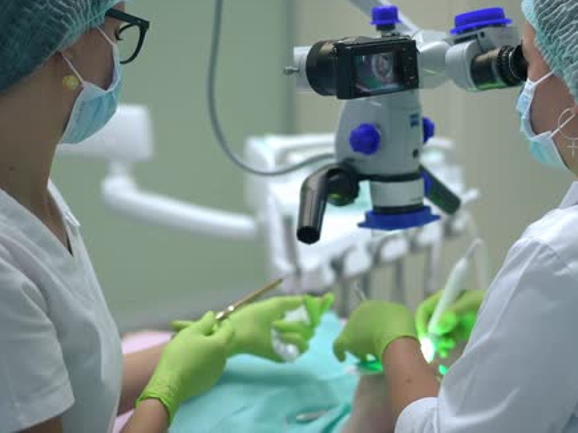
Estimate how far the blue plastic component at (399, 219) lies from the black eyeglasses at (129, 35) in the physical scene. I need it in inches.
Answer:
15.1 in
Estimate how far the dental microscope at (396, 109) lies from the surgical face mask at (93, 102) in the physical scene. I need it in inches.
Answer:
13.9 in
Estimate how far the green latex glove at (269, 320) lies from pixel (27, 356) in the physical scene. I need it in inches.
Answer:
20.2 in
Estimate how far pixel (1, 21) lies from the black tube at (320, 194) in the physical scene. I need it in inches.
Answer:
15.9 in
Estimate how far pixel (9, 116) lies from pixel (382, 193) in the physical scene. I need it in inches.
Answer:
17.3 in
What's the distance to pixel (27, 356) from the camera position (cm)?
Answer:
110.0 cm
